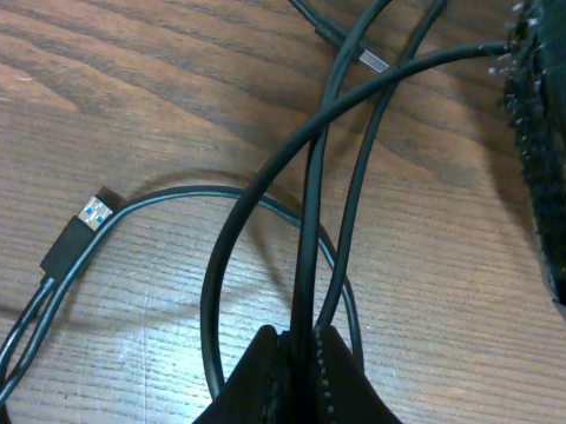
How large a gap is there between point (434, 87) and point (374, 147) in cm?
3.9

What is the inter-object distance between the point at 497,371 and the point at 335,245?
4.00 inches

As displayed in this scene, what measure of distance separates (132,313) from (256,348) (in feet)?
0.384

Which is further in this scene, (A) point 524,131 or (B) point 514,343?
(B) point 514,343

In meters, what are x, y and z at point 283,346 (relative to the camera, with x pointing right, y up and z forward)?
(0.000, -0.030, 0.086)

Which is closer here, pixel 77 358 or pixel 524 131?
pixel 524 131

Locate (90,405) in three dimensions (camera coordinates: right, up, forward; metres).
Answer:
(-0.089, -0.090, 0.179)

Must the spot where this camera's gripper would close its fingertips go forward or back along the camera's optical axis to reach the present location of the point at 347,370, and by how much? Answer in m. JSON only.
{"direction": "back", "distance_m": 0.026}

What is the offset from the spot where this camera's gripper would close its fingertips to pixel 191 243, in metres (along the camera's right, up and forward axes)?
(-0.044, 0.020, 0.079)

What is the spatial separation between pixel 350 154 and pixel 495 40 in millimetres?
84

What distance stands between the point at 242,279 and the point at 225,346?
3.2 centimetres

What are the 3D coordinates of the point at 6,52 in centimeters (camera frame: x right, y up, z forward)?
(-11.8, 6.8, 16.7)

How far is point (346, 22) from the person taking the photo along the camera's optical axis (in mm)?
167

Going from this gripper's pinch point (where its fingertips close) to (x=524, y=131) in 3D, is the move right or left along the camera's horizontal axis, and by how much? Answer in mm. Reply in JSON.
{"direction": "right", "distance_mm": 83}

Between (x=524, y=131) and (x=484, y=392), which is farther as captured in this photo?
(x=484, y=392)

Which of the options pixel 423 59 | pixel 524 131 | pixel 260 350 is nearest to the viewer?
pixel 260 350

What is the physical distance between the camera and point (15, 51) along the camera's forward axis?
6.58 inches

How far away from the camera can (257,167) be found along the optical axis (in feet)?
0.563

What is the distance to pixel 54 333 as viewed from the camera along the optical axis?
0.177 m

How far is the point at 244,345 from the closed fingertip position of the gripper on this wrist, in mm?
90

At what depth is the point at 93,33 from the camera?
167 mm

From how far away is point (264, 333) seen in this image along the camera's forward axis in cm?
8.7

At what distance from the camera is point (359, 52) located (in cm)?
16.5

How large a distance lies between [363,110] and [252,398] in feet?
0.456

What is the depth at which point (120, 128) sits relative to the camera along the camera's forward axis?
0.170 meters

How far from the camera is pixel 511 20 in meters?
0.168

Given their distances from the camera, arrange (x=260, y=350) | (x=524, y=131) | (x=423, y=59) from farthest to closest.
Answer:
(x=423, y=59) > (x=524, y=131) > (x=260, y=350)
